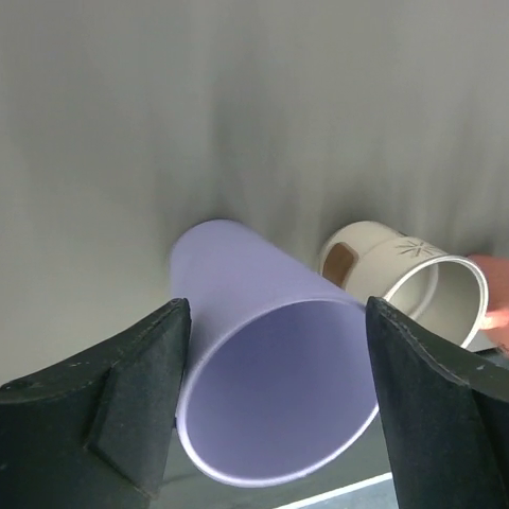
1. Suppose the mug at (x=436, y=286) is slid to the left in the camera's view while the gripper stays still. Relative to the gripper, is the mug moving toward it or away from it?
toward it
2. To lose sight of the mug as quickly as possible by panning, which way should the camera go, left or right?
left
